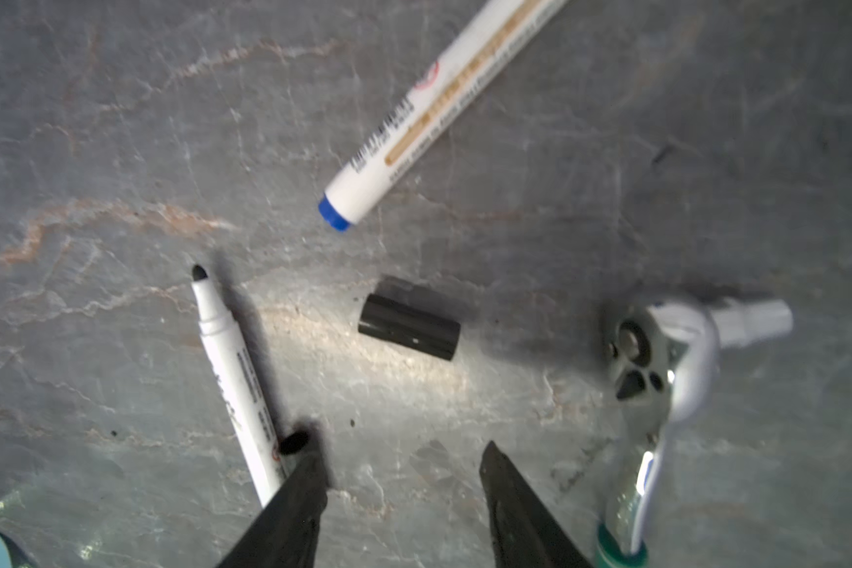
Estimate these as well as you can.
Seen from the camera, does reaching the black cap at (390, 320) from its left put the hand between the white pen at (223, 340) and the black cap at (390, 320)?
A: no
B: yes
B
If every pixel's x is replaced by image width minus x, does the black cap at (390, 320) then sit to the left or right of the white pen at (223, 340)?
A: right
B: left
B
